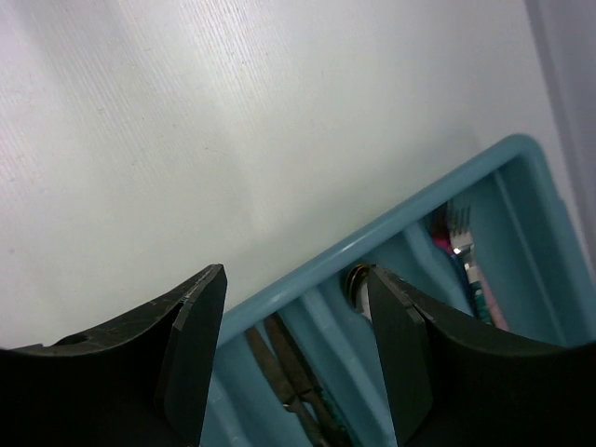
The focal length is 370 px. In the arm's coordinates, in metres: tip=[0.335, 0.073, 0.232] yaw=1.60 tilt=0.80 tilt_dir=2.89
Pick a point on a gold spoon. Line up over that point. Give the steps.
Gold spoon: pixel (357, 279)
Spot straight below the gripper: (235, 223)
Gap right in the image ≈ 0.117 m
Gap up in the image ≈ -0.059 m
Image right, in the arm's axes = (cos(yaw), sin(yaw)) = (cos(1.60), sin(1.60)) = (-0.029, 1.000)
Image up, in the arm's axes = (-sin(yaw), cos(yaw)) = (-1.000, -0.029)
Move = gap right × image right + gap up × image up = 0.117 × (-0.029, 1.000) + (-0.059) × (-1.000, -0.029) = (0.056, 0.119) m
New position = tip + move = (0.335, 0.073) + (0.056, 0.119) = (0.391, 0.192) m
Distance to move = √(0.056² + 0.119²) = 0.132 m
Already lined up (within 0.02 m)? 0.132 ≥ 0.02, so no
